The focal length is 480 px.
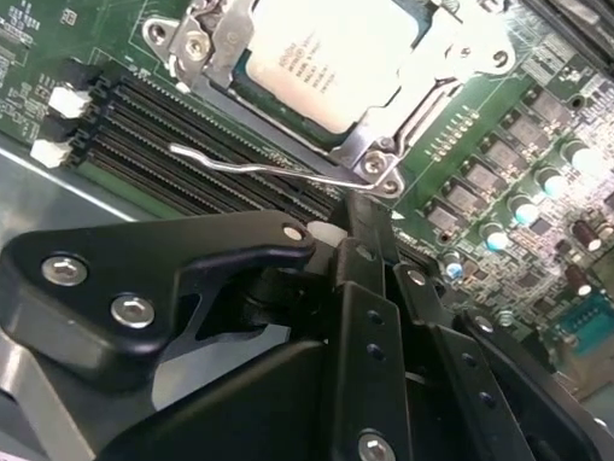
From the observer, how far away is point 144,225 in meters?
0.091

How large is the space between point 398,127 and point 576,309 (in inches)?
4.72

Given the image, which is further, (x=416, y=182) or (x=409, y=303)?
(x=416, y=182)

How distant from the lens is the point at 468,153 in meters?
0.171

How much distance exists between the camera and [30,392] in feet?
0.233

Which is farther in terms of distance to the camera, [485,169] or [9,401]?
[485,169]

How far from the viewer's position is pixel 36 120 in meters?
0.175

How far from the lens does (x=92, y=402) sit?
0.222ft

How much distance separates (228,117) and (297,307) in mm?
84

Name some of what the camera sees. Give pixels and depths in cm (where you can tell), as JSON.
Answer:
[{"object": "small flat square silvery-white chip", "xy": [334, 42], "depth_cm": 14.7}, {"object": "thin bent metal wire lever", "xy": [257, 167]}]

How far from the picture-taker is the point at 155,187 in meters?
0.184

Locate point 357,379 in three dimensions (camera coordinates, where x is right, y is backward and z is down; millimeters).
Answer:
(8, -73, 23)

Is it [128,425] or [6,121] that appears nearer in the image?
[128,425]

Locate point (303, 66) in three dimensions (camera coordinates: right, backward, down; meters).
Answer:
(-0.001, -0.151, -0.051)

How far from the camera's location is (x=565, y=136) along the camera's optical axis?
16.6 cm

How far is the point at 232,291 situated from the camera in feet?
0.349

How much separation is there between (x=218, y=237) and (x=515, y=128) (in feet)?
0.369

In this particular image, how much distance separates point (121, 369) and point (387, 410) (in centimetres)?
3.9
